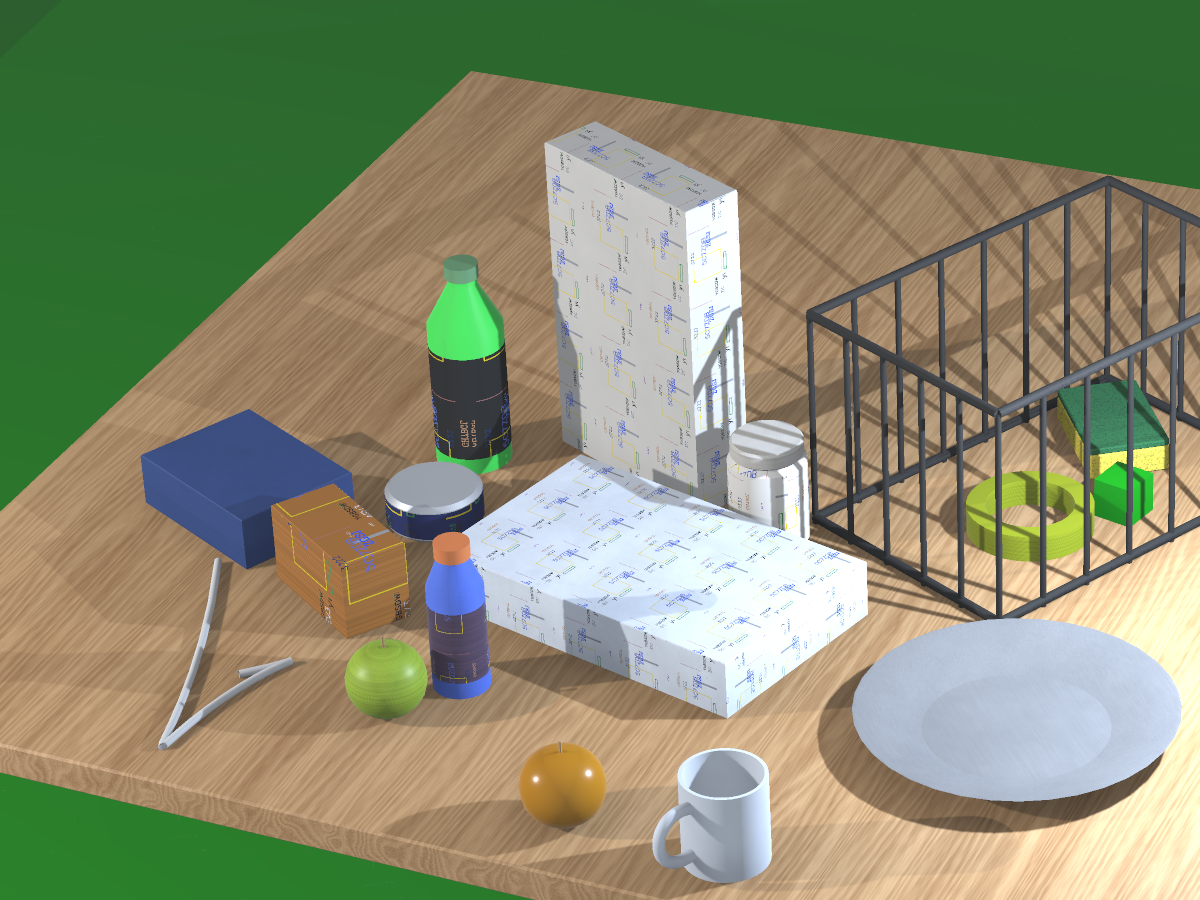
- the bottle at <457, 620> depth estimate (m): 3.77
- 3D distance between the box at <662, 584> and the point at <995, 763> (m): 0.33
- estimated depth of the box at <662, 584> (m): 3.84
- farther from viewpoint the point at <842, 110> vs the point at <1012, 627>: point at <842, 110>
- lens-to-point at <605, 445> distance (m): 4.10
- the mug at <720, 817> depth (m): 3.54
